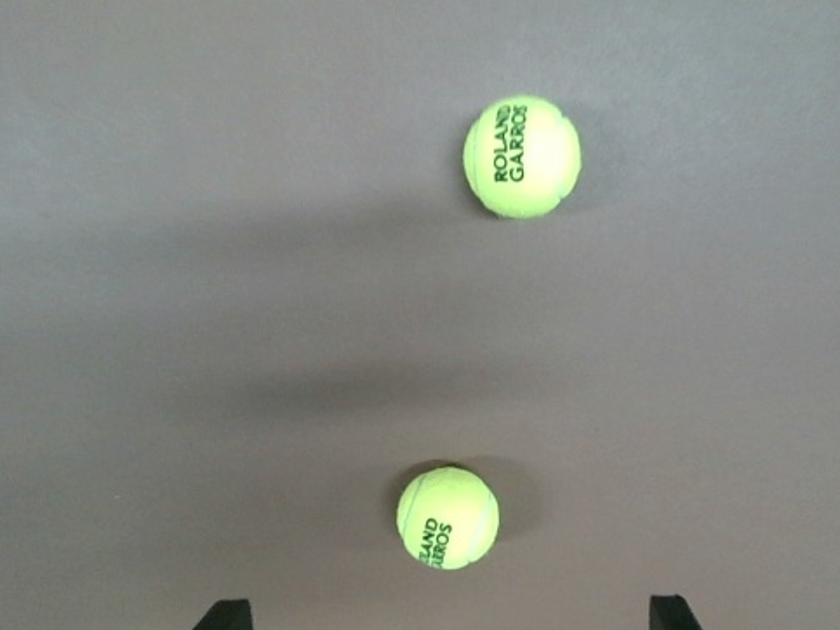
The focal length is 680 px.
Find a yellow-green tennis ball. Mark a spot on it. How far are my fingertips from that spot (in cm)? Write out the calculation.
Where the fingertips would meet: at (451, 610), depth: about 16.4 cm
Yellow-green tennis ball: at (520, 157), depth: about 36.4 cm
Forward = object depth - fingertip depth = 36.4 - 16.4 = 20.0 cm
Right of the fingertips: about 2.4 cm
Down from the fingertips: about -17.2 cm
Total distance = sqrt(forward^2 + right^2 + down^2) = sqrt(20.0^2 + 2.4^2 + (-17.2)^2) = 26.5 cm
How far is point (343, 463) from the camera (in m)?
0.483
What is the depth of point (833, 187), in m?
0.430
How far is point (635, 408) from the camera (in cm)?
47.2
